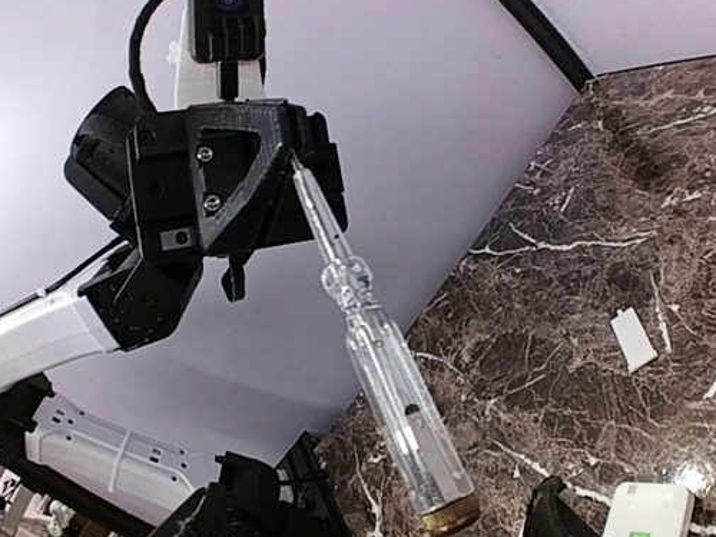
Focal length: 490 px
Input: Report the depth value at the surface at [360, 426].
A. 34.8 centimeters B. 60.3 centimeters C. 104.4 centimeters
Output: B
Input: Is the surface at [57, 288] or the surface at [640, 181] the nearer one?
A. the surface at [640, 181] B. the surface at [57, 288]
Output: B
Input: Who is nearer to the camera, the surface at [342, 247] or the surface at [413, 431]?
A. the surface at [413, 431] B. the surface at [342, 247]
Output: A
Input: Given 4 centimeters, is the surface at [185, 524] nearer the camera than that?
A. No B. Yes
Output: A
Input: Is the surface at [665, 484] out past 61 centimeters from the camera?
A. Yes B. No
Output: B
